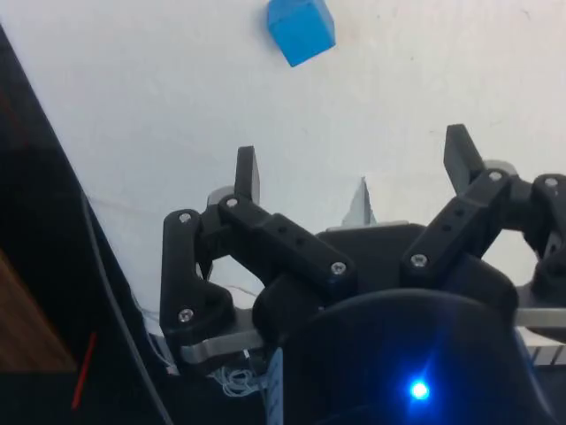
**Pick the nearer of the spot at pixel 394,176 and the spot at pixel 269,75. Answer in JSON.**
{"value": "spot at pixel 269,75"}

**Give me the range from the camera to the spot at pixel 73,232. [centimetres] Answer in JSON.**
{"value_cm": 120.2}

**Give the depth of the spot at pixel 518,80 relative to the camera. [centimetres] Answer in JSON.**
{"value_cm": 59.6}

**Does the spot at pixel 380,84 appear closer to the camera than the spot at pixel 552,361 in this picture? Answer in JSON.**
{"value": true}

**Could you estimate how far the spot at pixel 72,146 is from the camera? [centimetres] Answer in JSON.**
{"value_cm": 67.3}

